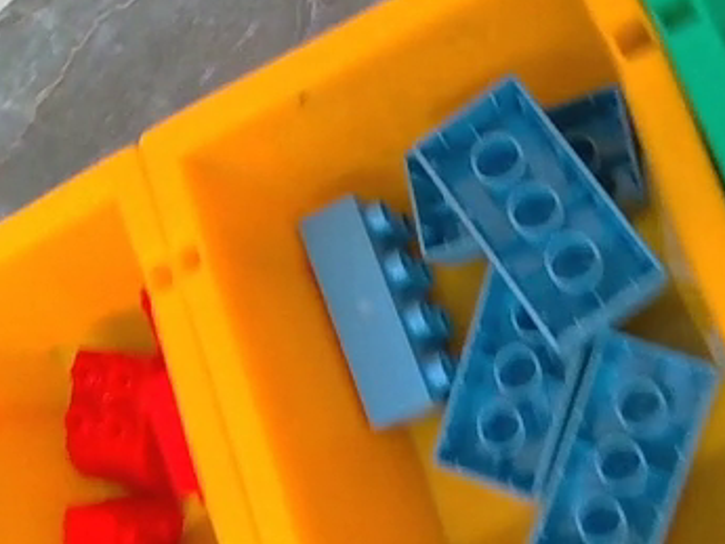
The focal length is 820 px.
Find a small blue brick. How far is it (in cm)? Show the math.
Position in the image: (543, 219)
Edge pixels: (462, 111), (619, 320)
Span in pixels = sqrt((619 - 462)^2 + (320 - 111)^2) = 261 px
True span: about 6.5 cm
Distance from the camera = focal length * true span / span in pixels = 820 * 6.5 / 261 = 20.4 cm
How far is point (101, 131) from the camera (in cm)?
30.2
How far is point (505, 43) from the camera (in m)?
0.195
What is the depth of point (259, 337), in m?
0.198
